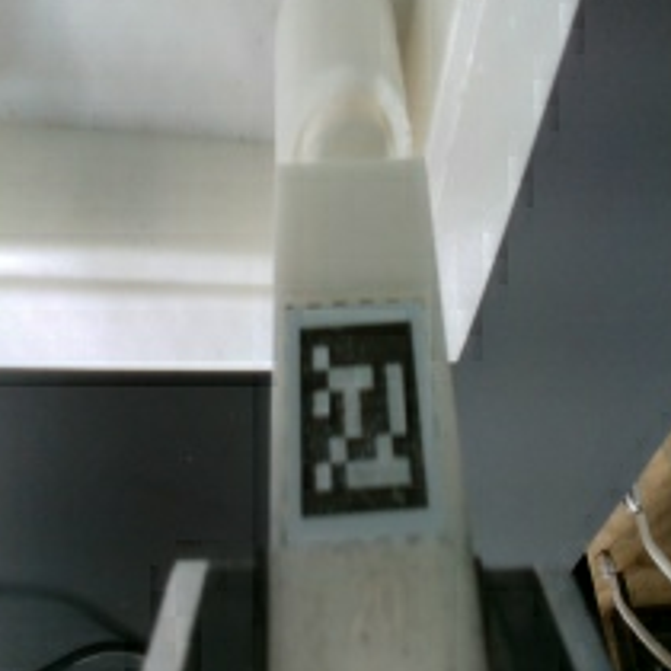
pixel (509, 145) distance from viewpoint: 13.2 cm
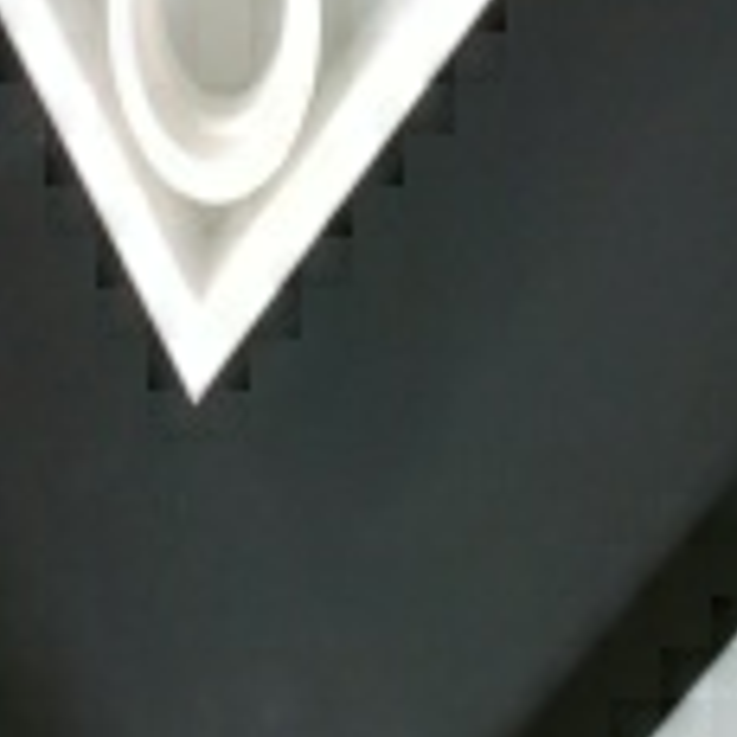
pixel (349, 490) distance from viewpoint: 20.3 cm
